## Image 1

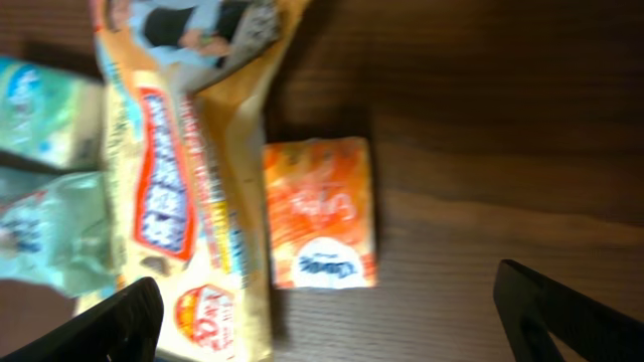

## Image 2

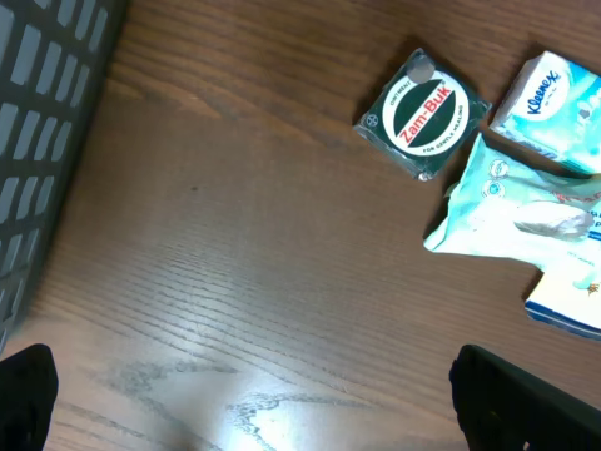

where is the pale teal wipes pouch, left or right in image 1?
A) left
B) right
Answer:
A) left
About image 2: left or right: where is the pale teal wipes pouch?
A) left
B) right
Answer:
B) right
